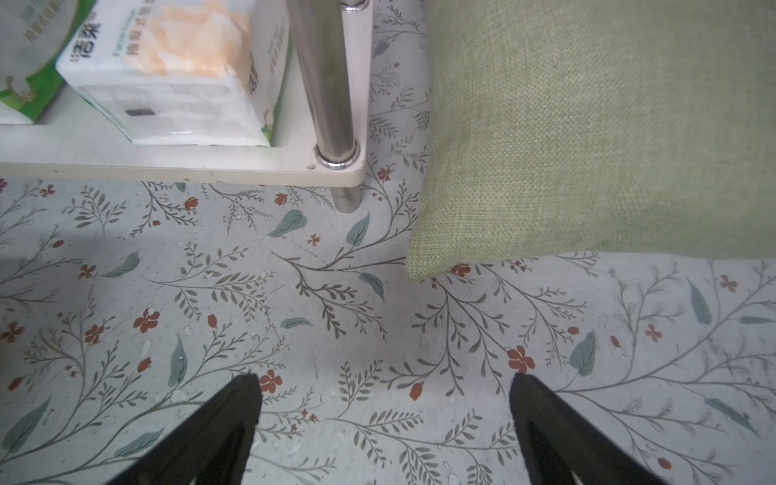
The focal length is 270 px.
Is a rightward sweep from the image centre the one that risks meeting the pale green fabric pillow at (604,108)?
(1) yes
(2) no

1

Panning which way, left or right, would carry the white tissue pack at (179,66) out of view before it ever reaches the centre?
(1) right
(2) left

1

